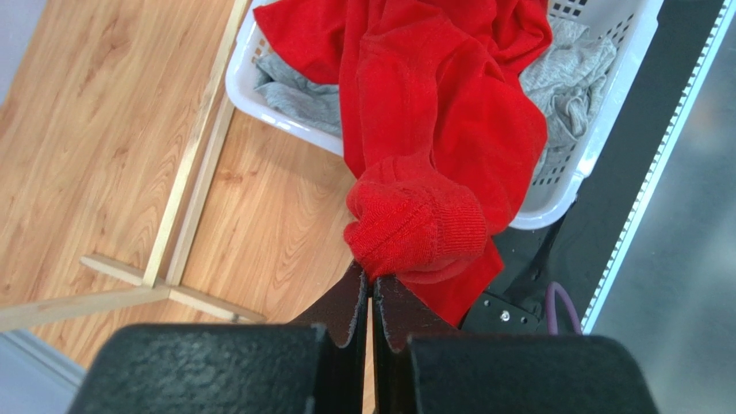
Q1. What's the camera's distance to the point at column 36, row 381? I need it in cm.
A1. 52.2 cm.

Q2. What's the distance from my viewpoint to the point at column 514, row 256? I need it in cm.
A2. 39.8 cm.

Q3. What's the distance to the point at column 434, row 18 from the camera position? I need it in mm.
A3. 260 mm.

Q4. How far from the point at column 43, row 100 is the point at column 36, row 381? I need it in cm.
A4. 40.8 cm.

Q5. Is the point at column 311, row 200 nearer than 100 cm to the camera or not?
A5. Yes.

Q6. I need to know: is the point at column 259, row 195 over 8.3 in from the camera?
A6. Yes.

